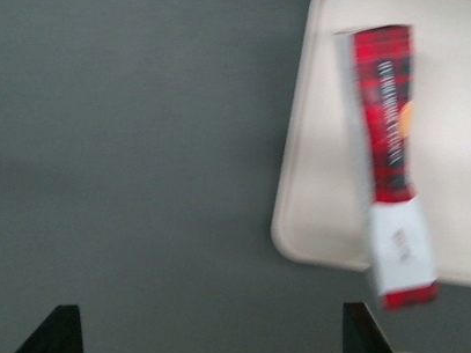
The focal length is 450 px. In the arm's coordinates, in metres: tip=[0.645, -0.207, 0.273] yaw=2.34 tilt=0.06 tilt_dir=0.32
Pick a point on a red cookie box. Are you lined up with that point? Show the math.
Red cookie box: at (388, 162)
Where the gripper would land: (234, 156)
Gap right in the image ≈ 0.115 m
Gap up in the image ≈ 0.012 m
Image right, in the arm's axes = (cos(yaw), sin(yaw)) = (cos(2.34), sin(2.34)) = (-0.696, 0.718)
Image up, in the arm's axes = (-sin(yaw), cos(yaw)) = (-0.718, -0.696)
Move = gap right * image right + gap up * image up = 0.115 * (-0.696, 0.718) + 0.012 * (-0.718, -0.696) = (-0.089, 0.074) m
Goal = tip + move = (0.645, -0.207) + (-0.089, 0.074) = (0.556, -0.133) m
Length of the move = sqrt((-0.089)^2 + 0.074^2) = 0.116 m
Lined up (within 0.02 m)? 0.116 >= 0.02, so no
